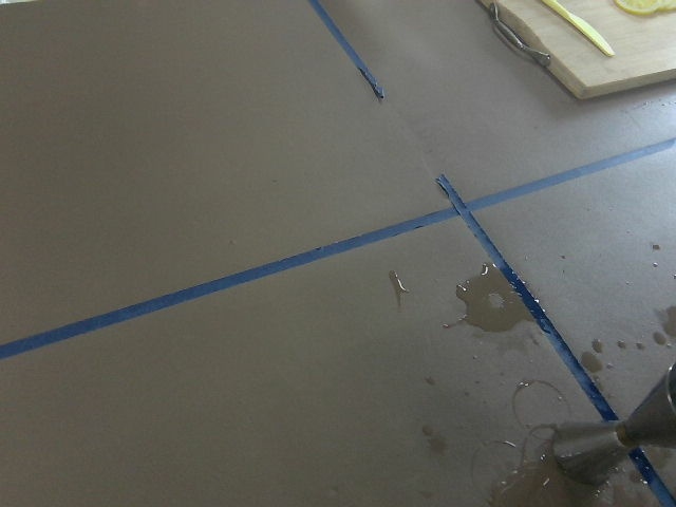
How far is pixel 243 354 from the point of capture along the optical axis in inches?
13.09

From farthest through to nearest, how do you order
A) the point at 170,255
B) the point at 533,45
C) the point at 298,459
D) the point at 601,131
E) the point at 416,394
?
the point at 533,45 > the point at 601,131 > the point at 170,255 > the point at 416,394 > the point at 298,459

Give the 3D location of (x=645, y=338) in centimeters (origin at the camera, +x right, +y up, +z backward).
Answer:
(23.8, -6.4, -37.9)

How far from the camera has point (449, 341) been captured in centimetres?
35.7

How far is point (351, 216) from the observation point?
40.9 cm

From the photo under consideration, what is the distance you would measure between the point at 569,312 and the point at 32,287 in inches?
15.57

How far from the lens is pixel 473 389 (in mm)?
339

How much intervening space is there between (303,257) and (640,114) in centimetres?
42.1

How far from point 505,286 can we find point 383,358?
12.0cm

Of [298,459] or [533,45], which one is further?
[533,45]

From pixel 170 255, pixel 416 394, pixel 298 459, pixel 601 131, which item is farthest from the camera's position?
pixel 601 131

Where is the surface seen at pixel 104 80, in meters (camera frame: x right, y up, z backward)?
(-0.220, 0.165, -0.461)

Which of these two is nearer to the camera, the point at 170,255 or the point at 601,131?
the point at 170,255

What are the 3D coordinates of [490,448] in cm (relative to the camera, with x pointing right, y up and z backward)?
(9.9, -12.5, -31.9)

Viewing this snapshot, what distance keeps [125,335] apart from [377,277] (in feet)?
0.603

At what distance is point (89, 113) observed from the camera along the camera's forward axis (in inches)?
17.14

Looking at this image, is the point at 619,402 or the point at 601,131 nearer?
the point at 619,402

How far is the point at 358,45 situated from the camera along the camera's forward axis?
54.0cm

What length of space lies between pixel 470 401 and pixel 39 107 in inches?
17.06

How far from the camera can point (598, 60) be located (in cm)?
55.5

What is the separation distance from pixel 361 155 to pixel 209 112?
146 millimetres

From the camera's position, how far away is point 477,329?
36.5 centimetres

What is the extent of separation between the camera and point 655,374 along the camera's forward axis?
0.364 m
